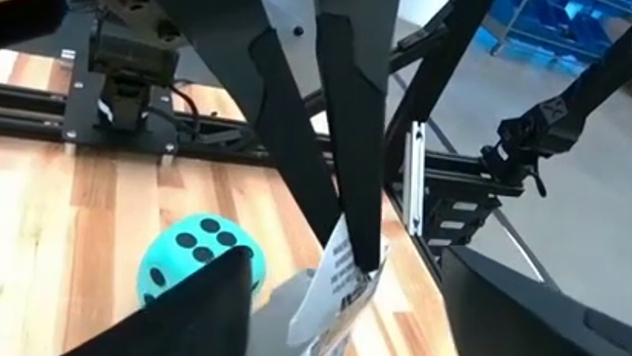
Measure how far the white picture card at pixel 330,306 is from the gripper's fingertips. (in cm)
1.2cm
